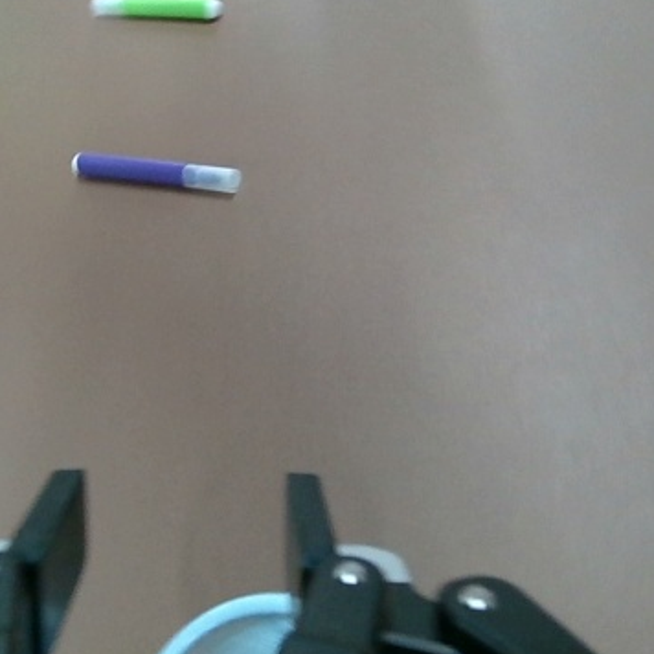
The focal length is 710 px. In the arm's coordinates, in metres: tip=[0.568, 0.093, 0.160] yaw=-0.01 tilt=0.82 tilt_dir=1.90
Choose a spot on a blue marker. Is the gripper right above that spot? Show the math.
Blue marker: at (107, 168)
Going straight down, the gripper lands at: (342, 625)
Offset right in the image ≈ -0.131 m
Offset up in the image ≈ 0.291 m
Image right, in the arm's axes = (cos(yaw), sin(yaw)) = (cos(-0.01), sin(-0.01)) = (1.000, -0.010)
Image up, in the arm's axes = (-sin(yaw), cos(yaw)) = (0.010, 1.000)
Move = offset right * image right + offset up * image up = -0.131 * (1.000, -0.010) + 0.291 * (0.010, 1.000) = (-0.128, 0.292) m
Goal = tip + move = (0.568, 0.093) + (-0.128, 0.292) = (0.440, 0.385) m
Length of the move = sqrt((-0.128)^2 + 0.292^2) = 0.319 m
Lined up (within 0.02 m)? 0.319 >= 0.02, so no
